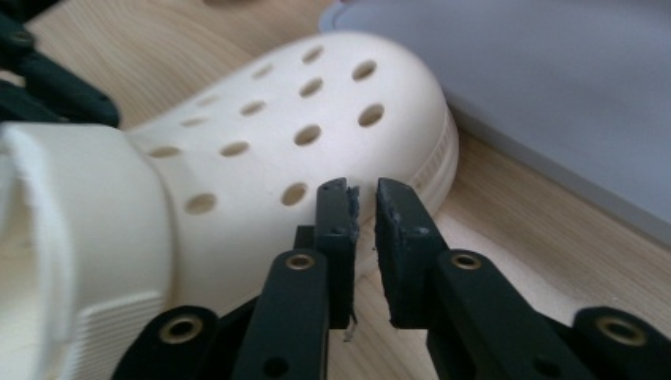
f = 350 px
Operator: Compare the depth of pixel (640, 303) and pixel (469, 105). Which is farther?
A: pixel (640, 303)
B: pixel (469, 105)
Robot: B
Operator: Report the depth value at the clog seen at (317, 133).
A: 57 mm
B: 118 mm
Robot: B
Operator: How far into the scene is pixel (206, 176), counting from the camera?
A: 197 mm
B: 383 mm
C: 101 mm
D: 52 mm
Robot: C
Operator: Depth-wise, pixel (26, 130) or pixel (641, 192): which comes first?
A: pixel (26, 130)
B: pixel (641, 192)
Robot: A
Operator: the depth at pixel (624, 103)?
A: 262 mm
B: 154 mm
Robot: B
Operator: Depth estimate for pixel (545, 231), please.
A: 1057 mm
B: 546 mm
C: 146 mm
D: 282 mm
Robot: C
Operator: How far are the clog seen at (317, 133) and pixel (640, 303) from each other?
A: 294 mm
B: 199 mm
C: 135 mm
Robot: C
